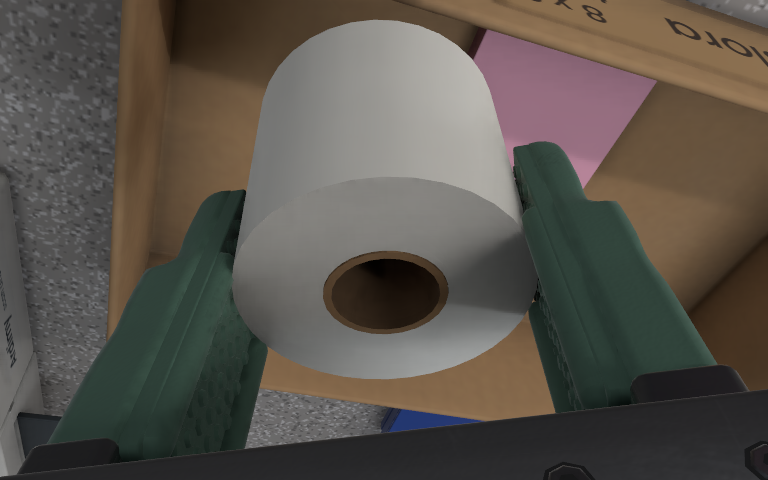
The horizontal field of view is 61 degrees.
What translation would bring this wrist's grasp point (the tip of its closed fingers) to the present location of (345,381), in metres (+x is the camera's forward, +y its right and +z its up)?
(0.164, -0.020, -0.074)

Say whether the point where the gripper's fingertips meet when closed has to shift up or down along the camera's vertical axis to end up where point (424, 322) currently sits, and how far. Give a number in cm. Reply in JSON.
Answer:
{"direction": "down", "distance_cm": 2.2}

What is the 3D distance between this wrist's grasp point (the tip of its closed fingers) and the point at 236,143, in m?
0.157

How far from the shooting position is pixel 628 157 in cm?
30.3

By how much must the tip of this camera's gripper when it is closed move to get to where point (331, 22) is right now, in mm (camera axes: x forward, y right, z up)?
(98, -21, 80)

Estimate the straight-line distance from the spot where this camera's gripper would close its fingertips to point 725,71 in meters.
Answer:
0.131

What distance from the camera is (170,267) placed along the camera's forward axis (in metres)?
0.123

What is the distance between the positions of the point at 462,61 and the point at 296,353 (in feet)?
0.247

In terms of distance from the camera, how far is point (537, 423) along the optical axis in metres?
0.065

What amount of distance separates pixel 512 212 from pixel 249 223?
0.048 metres

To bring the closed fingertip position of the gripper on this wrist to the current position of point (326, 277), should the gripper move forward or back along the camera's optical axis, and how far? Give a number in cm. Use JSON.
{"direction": "back", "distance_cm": 2.9}

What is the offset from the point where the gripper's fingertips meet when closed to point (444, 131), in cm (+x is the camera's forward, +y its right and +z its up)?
(-3.3, 1.1, 1.5)

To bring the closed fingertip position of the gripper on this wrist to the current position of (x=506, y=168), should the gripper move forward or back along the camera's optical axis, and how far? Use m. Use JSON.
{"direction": "back", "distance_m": 0.023}

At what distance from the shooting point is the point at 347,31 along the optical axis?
0.475 feet

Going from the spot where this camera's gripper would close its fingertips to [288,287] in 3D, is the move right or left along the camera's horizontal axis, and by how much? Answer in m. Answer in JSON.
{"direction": "left", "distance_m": 0.019}

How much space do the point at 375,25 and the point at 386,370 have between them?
0.255ft

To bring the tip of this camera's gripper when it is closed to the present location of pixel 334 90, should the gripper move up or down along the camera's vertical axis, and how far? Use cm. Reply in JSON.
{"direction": "up", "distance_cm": 2.5}

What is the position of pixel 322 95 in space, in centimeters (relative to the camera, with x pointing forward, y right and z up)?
(12.9, -1.2, 2.9)

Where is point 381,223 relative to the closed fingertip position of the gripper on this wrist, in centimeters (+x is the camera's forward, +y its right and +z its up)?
(-3.9, -0.1, -0.2)

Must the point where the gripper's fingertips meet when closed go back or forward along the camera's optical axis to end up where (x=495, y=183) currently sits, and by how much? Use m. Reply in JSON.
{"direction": "back", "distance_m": 0.035}
